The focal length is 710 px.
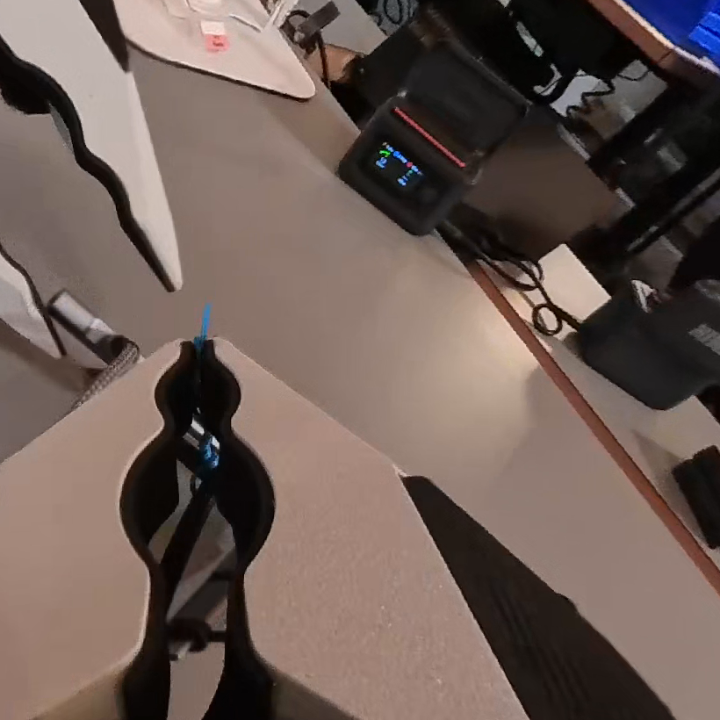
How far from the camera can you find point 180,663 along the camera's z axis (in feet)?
0.66

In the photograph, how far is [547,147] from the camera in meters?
0.59

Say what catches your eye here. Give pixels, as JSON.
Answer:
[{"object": "black cables", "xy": [194, 534]}]

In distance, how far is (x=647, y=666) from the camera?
1.139ft

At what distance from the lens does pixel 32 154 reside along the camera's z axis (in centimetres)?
30.9

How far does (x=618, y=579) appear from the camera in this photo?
1.243 feet

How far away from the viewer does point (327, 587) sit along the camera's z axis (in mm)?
79
